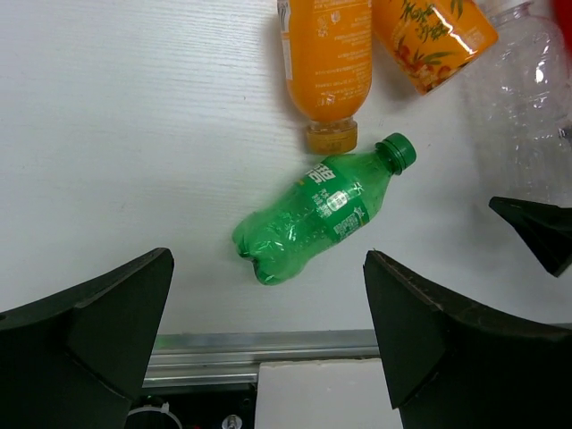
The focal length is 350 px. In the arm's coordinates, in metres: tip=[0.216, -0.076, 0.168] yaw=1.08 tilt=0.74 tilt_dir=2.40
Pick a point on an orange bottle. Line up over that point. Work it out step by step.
Orange bottle: pixel (326, 33)
Going straight down, the gripper lands at: (233, 205)
Error right in the picture: about 0.058 m
Error up in the picture: about 0.123 m
Picture right, in the arm's axes = (cos(yaw), sin(yaw)) = (cos(1.08), sin(1.08)) = (0.471, 0.882)
Picture up, in the arm's axes = (-sin(yaw), cos(yaw)) = (-0.882, 0.471)
Move = error right * picture right + error up * picture up = 0.058 * (0.471, 0.882) + 0.123 * (-0.882, 0.471) = (-0.081, 0.109) m
Goal = tip + move = (0.216, -0.076) + (-0.081, 0.109) = (0.135, 0.033) m
Distance to move = sqrt((-0.081)^2 + 0.109^2) = 0.136 m
Lined up already (within 0.02 m)? 0.136 >= 0.02, so no
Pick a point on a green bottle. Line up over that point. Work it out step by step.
Green bottle: pixel (338, 196)
Going straight down, the gripper lands at: (233, 205)
Error right in the picture: about 0.071 m
Error up in the picture: about 0.014 m
Picture right, in the arm's axes = (cos(yaw), sin(yaw)) = (cos(1.08), sin(1.08)) = (0.471, 0.882)
Picture up, in the arm's axes = (-sin(yaw), cos(yaw)) = (-0.882, 0.471)
Move = error right * picture right + error up * picture up = 0.071 * (0.471, 0.882) + 0.014 * (-0.882, 0.471) = (0.021, 0.069) m
Goal = tip + move = (0.216, -0.076) + (0.021, 0.069) = (0.237, -0.007) m
Distance to move = sqrt(0.021^2 + 0.069^2) = 0.072 m
Lined up already (within 0.02 m)? 0.072 >= 0.02, so no
